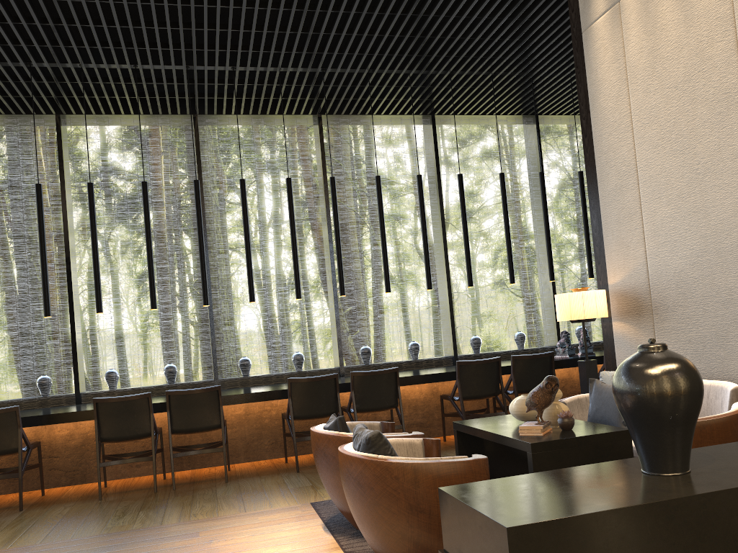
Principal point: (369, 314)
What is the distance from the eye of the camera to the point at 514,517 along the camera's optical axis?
6.41 feet

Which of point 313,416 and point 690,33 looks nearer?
point 690,33

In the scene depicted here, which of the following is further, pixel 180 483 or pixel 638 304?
pixel 180 483

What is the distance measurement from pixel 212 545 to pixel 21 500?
2288 mm

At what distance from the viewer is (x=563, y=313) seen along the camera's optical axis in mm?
4832

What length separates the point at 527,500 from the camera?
2134mm

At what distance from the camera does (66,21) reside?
5.31m

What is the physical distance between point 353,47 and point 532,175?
3.23 meters

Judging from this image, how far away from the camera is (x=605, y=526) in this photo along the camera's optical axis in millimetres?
1939

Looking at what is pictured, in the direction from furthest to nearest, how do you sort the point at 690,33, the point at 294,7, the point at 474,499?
the point at 294,7
the point at 690,33
the point at 474,499

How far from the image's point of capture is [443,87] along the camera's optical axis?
7.38m

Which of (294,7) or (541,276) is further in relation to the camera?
(541,276)

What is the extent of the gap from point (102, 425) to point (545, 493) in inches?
166

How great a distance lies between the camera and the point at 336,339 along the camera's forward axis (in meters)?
7.84

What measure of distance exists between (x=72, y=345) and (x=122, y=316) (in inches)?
24.3

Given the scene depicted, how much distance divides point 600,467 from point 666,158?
105 inches

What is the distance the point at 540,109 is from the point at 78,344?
21.2 feet

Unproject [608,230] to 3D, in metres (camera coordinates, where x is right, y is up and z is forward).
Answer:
(1.86, 0.65, 4.94)

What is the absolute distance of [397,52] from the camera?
6.36 m

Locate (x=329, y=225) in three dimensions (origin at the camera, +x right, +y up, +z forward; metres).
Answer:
(-0.49, 1.10, 7.88)

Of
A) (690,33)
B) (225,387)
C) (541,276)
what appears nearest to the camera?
(690,33)

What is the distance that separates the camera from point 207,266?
7488 mm

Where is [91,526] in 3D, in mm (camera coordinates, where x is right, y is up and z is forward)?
(-1889, -1449, 4348)
